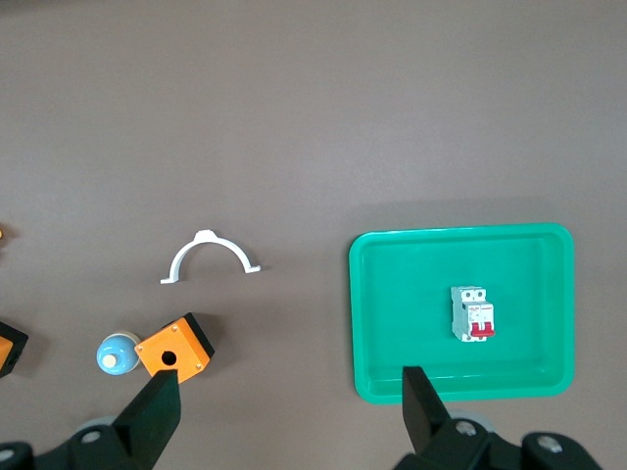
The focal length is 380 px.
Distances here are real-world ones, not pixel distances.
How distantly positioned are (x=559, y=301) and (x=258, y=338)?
0.46 meters

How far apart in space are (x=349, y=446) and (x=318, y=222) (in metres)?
0.36

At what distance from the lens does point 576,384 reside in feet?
1.95

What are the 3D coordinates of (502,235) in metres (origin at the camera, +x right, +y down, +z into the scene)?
(0.277, -0.002, 0.561)

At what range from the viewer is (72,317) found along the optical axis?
0.59m

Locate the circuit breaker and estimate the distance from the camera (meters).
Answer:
[471,313], 0.519 meters

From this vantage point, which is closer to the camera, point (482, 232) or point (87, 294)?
point (482, 232)

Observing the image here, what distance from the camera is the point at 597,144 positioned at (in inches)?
22.42

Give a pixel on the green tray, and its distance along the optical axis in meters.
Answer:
(367,323), 0.590 meters

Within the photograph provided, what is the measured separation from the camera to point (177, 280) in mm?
583

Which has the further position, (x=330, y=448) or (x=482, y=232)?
(x=330, y=448)

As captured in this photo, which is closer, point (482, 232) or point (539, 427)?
point (482, 232)

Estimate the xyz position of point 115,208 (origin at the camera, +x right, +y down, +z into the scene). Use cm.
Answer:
(-30.9, -4.4, 58.1)

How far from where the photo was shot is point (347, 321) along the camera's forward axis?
1.939ft

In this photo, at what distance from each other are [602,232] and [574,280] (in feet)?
0.28

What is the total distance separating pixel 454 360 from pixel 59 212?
2.153 feet

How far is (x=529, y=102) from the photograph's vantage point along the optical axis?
56.6 cm

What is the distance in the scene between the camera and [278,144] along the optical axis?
573 mm

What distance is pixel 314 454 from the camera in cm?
60.5
